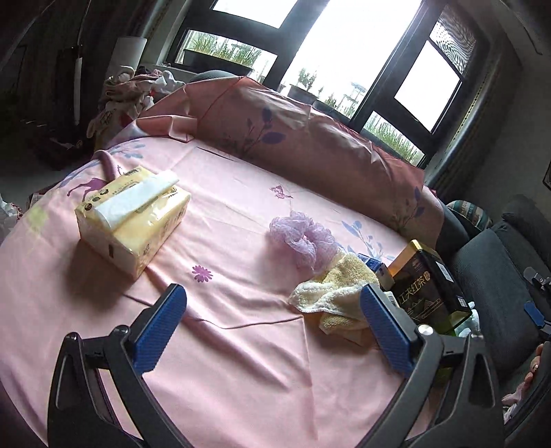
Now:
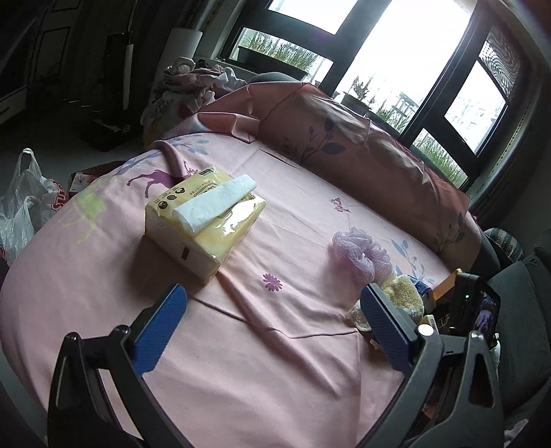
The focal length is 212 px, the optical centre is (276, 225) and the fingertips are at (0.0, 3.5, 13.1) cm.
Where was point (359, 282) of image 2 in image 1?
[302, 266]
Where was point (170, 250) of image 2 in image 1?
[100, 250]
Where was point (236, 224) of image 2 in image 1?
[155, 218]
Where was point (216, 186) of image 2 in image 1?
[137, 183]
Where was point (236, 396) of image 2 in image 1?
[171, 391]
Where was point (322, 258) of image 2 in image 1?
[258, 245]
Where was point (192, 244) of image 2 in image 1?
[113, 240]
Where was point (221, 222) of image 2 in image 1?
[140, 217]
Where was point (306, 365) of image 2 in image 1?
[243, 356]
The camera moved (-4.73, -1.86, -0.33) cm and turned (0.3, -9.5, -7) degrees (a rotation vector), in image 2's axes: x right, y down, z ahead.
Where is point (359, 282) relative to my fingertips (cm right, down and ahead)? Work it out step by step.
Match in image 1: (302, 266)
Lens distortion: too large to triangulate
Depth by eye ≈ 29.3 cm
Right of the camera ≈ 12.6 cm
Down from the camera ≈ 8.5 cm
From the fingertips = (right, down, depth) - fingertips = (12.6, 8.5, 29.3) - (0.0, 3.5, 13.1) = (12.6, 5.0, 16.2) cm
Between the fingers? no
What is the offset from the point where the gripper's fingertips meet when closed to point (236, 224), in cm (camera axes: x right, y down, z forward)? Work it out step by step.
Match in image 1: (155, 218)
Lens distortion: too large to triangulate
Depth by eye ≈ 20.7 cm
Right of the camera = (x - centre x) · depth / focal length = (236 - 276) · 20.7 / 212 = -3.9 cm
Down from the camera = (y - centre y) · depth / focal length = (224 - 225) · 20.7 / 212 = -0.1 cm
From the fingertips = (right, down, depth) - fingertips = (-3.9, -0.1, 20.7) - (0.0, 3.5, 13.1) = (-3.9, -3.6, 7.6) cm
Between the fingers? no
